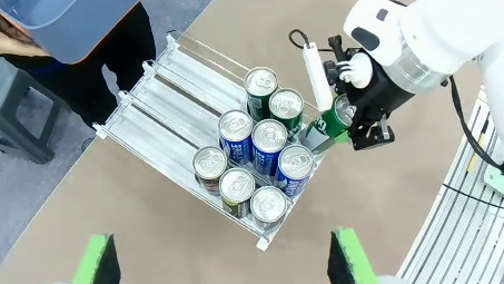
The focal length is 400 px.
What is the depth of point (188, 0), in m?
2.005
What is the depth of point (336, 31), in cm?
79.7
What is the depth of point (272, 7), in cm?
82.9
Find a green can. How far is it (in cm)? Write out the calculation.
Pixel: (285, 103)
Edges: (270, 112), (302, 115)
Apparent size = √((302 - 270)² + (115 - 112)²) = 32 px
Physical size ≈ 4.6 cm
Distance from the camera = focal length · physical size / apparent size = 400 · 4.6 / 32 = 57.5 cm
